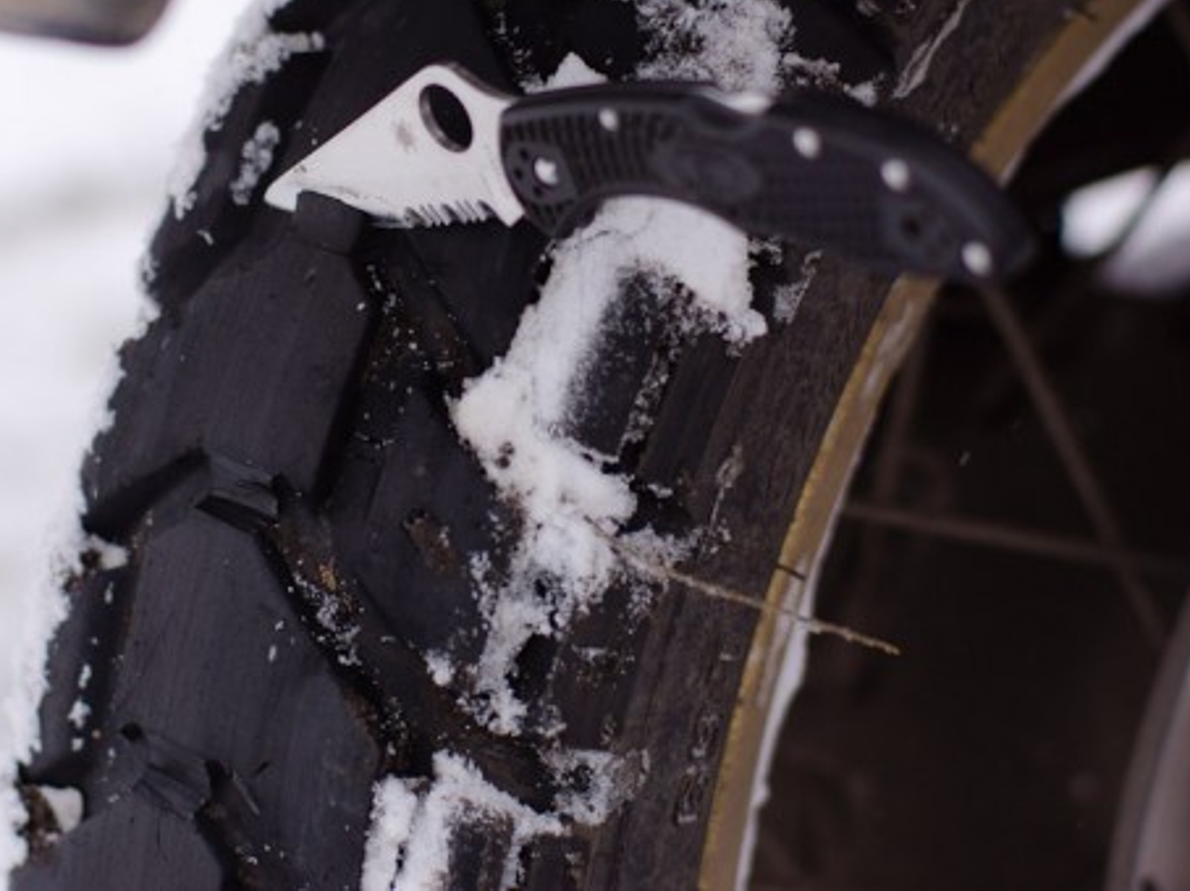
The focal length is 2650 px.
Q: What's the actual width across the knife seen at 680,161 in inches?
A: 0.9
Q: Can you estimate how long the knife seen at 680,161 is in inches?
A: 5.9
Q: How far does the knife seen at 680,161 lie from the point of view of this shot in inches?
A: 21.6
